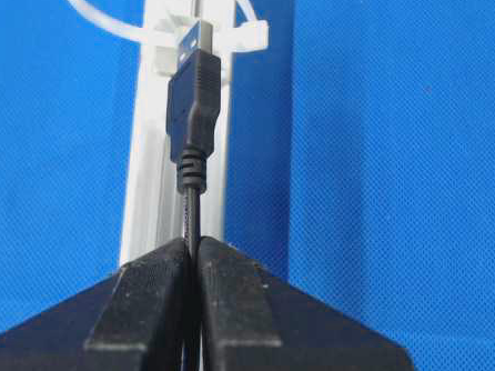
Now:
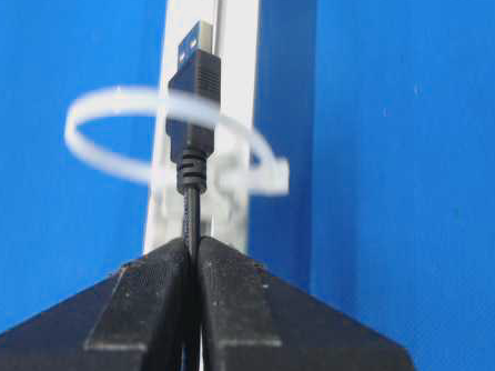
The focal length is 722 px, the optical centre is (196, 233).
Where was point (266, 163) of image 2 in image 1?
[248, 22]
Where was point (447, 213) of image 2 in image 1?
[419, 89]
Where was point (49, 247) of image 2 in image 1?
[48, 121]
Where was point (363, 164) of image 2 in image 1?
[340, 47]
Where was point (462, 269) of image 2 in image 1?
[432, 138]
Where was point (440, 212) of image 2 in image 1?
[412, 88]
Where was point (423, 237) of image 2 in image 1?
[396, 110]
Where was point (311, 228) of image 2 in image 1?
[292, 103]
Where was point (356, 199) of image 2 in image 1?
[334, 77]
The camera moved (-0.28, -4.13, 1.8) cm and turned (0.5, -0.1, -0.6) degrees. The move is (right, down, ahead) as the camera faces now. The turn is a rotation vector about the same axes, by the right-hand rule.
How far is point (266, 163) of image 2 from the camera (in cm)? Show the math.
Match in image 1: (248, 22)
Lens distortion: small
Without the rotation = (248, 22) rotated by (-0.5, 0.1, 0.6) degrees = (251, 29)
Shift in y = 29 − 163 = -134 px
Pixels from centre = 29 − 233 = -204 px
Depth = (focal length × move down − pixels from centre × move ahead) / shift = (722 × (-4.13) − (-204) × 1.8) / (-134) = (-2981.86 − (-367.2)) / (-134) = -2614.66 / (-134) = 19.5 cm
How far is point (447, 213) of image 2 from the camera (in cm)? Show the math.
Match in image 1: (419, 89)
Lens distortion: small
Without the rotation = (419, 89) rotated by (-0.5, 0.1, 0.6) degrees = (421, 98)
Shift in y = 98 − 213 = -115 px
Pixels from centre = 98 − 233 = -135 px
Depth = (focal length × move down − pixels from centre × move ahead) / shift = (722 × (-4.13) − (-135) × 1.8) / (-115) = (-2981.86 − (-243)) / (-115) = -2738.86 / (-115) = 23.8 cm
